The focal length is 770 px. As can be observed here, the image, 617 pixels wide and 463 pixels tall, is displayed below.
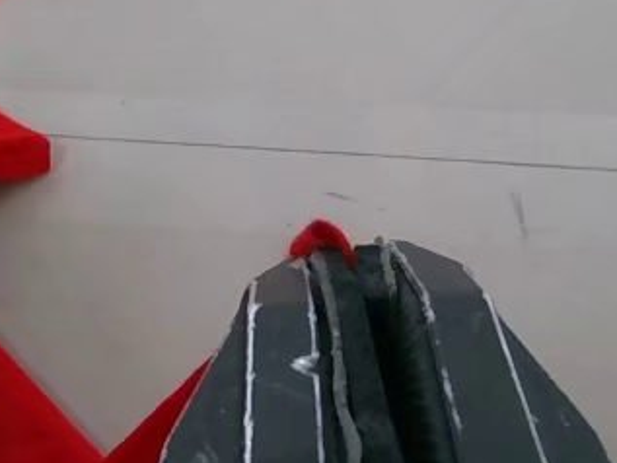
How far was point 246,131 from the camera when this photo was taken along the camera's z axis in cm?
24.3

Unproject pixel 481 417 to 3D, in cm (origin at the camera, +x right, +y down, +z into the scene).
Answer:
(1.4, 1.5, 6.3)

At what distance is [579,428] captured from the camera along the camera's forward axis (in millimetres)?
64

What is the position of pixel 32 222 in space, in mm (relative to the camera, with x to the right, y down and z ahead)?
(-82, -2, 223)

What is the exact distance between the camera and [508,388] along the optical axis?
6.6cm

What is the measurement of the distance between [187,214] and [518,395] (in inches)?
6.64

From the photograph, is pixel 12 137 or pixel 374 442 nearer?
pixel 374 442

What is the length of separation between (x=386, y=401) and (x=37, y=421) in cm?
13.3

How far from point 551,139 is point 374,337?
17.9 centimetres

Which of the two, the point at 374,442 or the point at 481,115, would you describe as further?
the point at 481,115

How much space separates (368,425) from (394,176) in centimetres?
17.1

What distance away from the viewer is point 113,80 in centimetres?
25.6

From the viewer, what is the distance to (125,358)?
197 millimetres

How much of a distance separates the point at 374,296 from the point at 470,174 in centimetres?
15.9

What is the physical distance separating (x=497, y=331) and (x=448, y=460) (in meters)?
0.02

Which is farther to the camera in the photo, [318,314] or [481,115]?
[481,115]

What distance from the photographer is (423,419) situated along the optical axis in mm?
64

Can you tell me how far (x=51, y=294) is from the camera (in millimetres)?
208

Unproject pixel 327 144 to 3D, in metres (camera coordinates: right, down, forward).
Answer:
(0.006, -0.027, 0.239)

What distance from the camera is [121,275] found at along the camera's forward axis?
0.21 metres

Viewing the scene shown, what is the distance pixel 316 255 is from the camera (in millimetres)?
85
